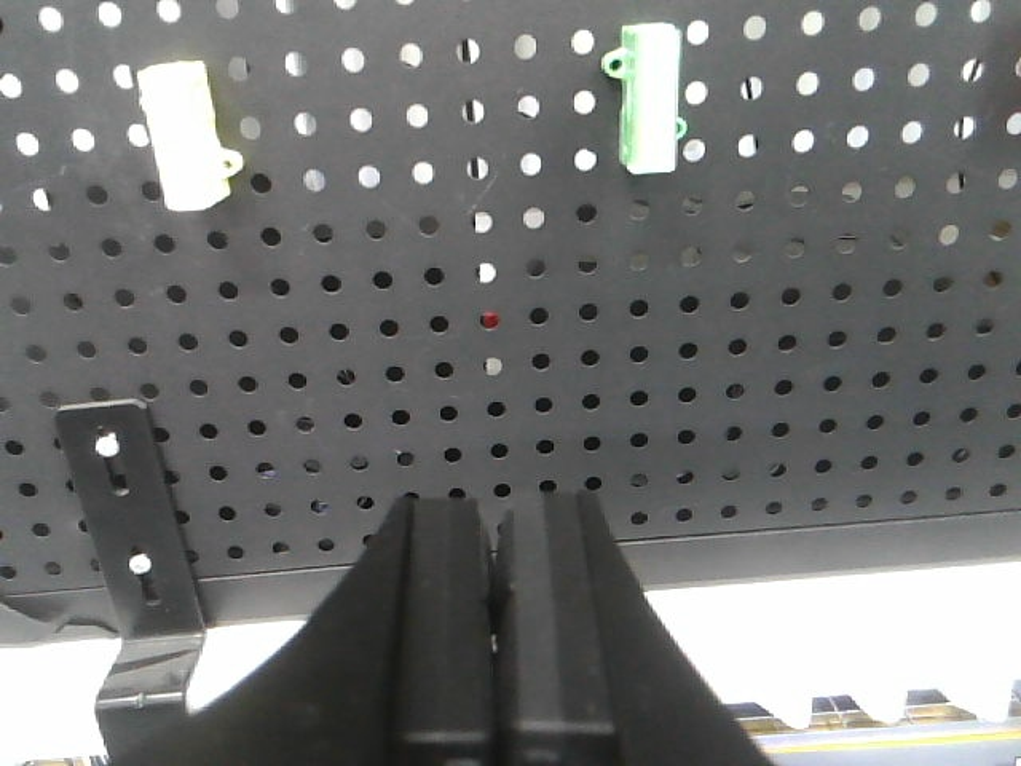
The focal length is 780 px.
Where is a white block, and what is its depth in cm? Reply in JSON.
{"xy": [184, 130], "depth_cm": 21.3}
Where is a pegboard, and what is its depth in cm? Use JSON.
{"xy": [525, 369], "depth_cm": 26.1}
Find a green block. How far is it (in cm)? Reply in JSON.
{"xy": [646, 96], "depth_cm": 21.2}
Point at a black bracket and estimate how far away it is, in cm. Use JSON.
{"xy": [130, 551], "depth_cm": 27.9}
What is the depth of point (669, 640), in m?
0.08
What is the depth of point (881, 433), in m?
0.28
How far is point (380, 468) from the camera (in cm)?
27.3
